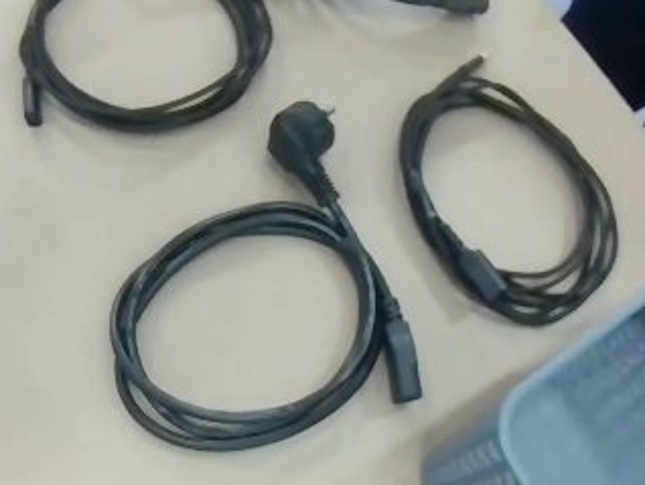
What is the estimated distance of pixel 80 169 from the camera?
41.8 cm

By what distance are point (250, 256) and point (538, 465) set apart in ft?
0.662

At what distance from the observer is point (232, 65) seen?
461 mm

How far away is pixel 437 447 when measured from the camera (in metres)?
0.370

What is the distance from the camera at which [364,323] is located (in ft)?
1.287

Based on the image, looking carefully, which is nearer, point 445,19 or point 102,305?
point 102,305

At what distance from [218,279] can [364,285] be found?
82 mm

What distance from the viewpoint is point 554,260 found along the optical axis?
1.464 ft

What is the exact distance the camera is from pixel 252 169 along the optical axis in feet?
1.436

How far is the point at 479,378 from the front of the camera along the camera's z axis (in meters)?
0.413

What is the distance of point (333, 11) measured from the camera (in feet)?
1.721

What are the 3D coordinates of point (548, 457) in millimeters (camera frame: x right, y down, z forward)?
(130, 118, 394)

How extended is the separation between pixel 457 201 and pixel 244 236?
0.456 ft

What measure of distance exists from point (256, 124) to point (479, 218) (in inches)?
5.92

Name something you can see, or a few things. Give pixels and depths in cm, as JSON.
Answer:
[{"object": "plugged coil", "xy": [293, 141], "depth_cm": 41.8}]

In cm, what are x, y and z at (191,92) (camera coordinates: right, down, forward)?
(-7.9, -9.4, 44.8)
